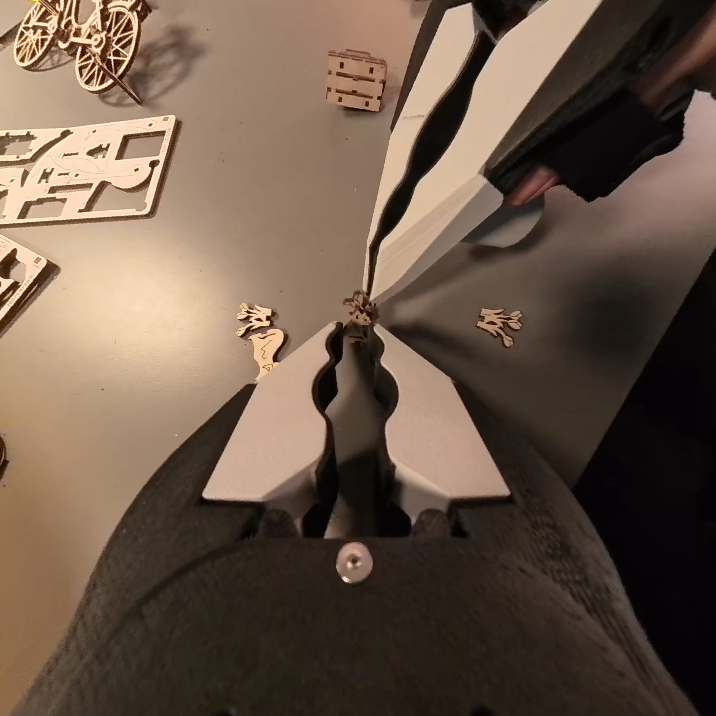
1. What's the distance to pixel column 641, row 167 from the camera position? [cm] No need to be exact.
17 cm
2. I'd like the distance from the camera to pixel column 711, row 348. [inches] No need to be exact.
5 in
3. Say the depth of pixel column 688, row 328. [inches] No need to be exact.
5 in
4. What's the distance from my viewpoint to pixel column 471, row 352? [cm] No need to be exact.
15 cm
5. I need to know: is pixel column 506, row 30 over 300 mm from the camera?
No
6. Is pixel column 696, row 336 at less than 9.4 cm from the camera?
No
